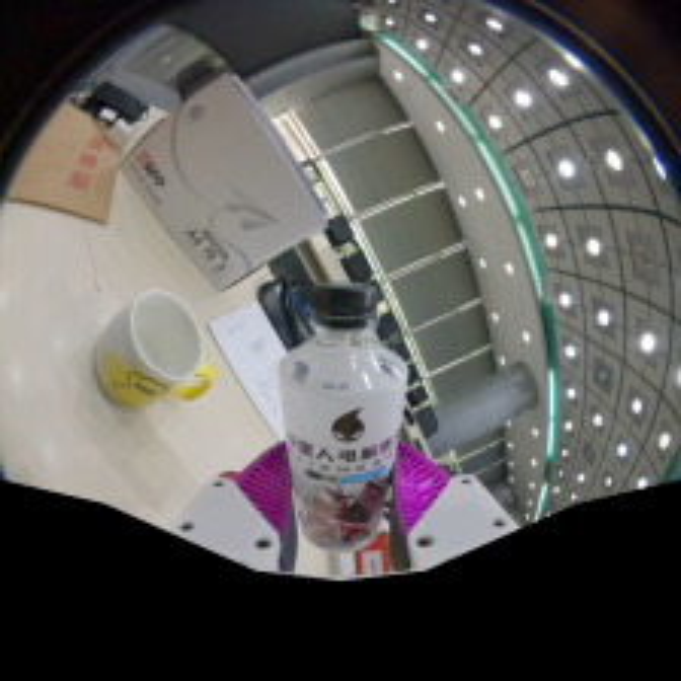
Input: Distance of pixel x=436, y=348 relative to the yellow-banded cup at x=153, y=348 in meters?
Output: 6.20 m
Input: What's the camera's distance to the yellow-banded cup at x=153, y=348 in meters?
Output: 0.22 m
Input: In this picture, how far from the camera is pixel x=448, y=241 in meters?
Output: 4.76 m
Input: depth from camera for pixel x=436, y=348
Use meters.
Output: 5.94 m
